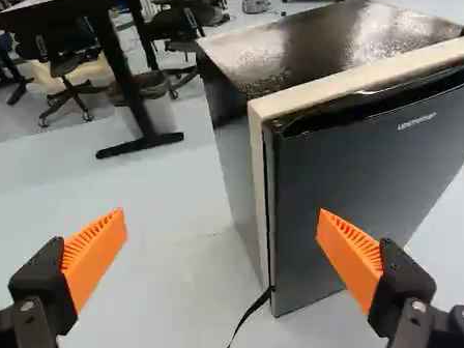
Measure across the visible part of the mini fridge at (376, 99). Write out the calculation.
True span ≈ 65.5 cm
Edges: (350, 0), (411, 233)
Span in the image = sqrt((411 - 350)^2 + (233 - 0)^2) = 241 px
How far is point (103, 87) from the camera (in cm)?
220.1
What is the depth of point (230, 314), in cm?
84.4
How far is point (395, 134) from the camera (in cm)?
37.8
